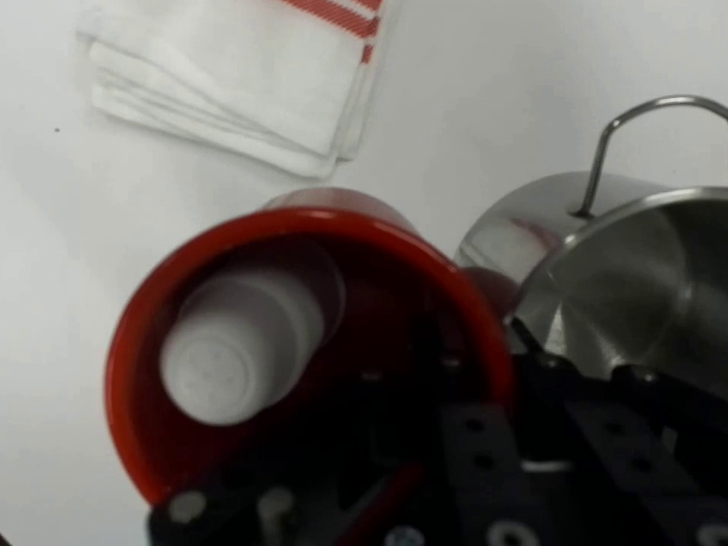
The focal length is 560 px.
Can you tell how far the towel near (252, 76) is from the camera (metres)? No need to be exact.
=> 0.31
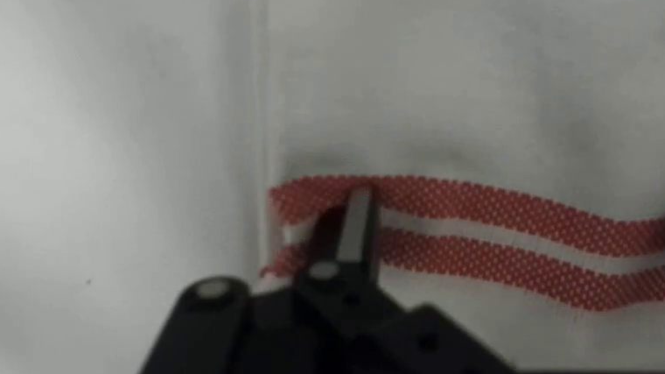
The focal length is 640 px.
Can you tell how far the folded white cloth towel near (551, 66) is from the camera (metres)? No need to be exact.
=> 0.15
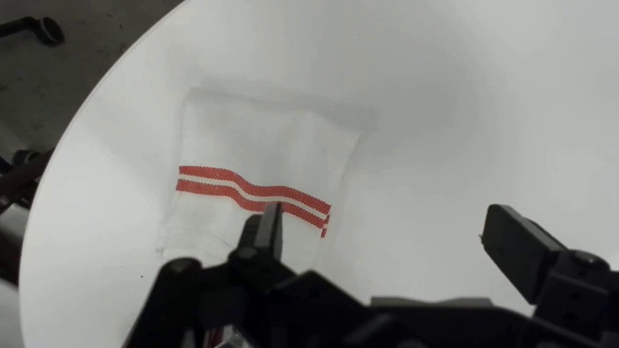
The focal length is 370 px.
Can you tell how far the surface at (343, 97) is from the camera (metres)? No need to be exact.
=> 0.31
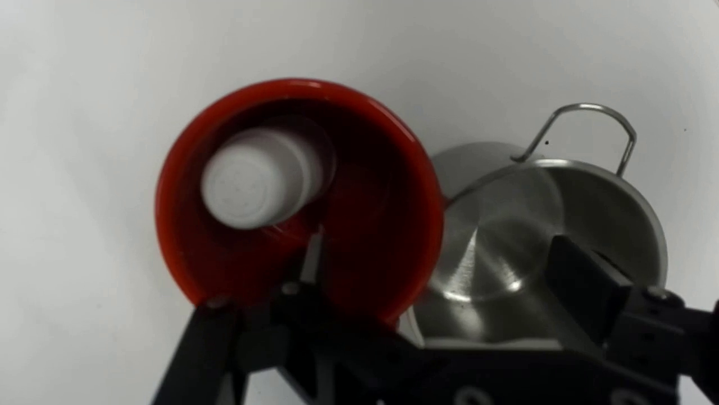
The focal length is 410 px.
Can you tell how far the white cup near (246, 183) is from the camera (metres)? No need to be exact.
=> 0.14
